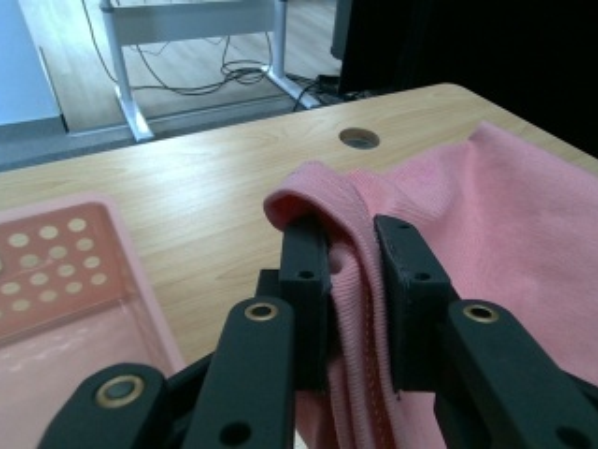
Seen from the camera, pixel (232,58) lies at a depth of 87 inches.
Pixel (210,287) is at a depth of 12 inches.
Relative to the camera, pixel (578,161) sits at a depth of 18 inches.
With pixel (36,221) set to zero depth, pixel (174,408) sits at -6 inches.
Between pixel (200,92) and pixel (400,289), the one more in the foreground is pixel (400,289).
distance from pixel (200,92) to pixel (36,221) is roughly 71 inches
